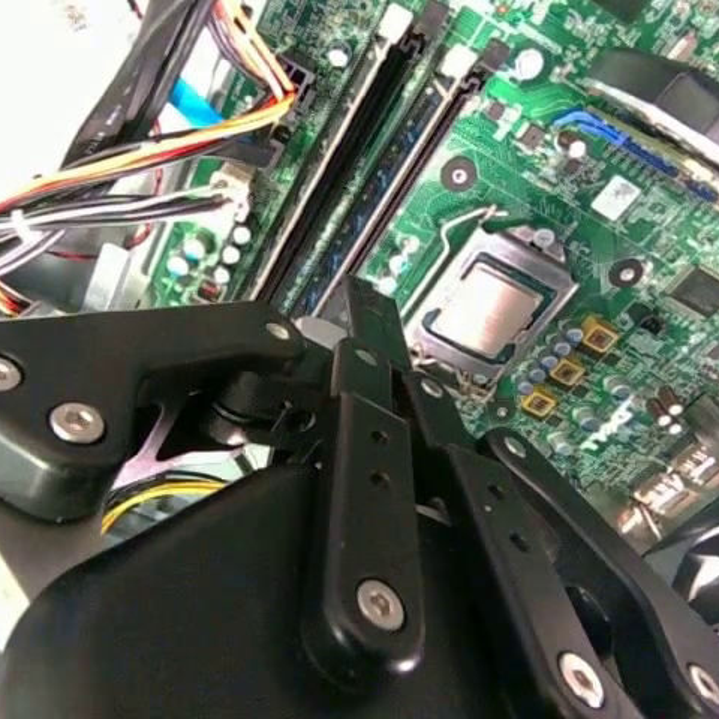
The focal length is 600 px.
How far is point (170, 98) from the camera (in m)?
0.153
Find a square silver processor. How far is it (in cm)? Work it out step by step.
Location: (489, 310)
Edge pixels: (466, 348), (507, 277)
Span in pixels = √((507 − 466)² + (348 − 277)²) = 82 px
Physical span ≈ 3.2 cm
Depth = focal length × physical span ÷ span in pixels = 600 × 3.2 ÷ 82 = 23.4 cm
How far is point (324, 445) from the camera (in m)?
0.095
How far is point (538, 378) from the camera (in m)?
0.237
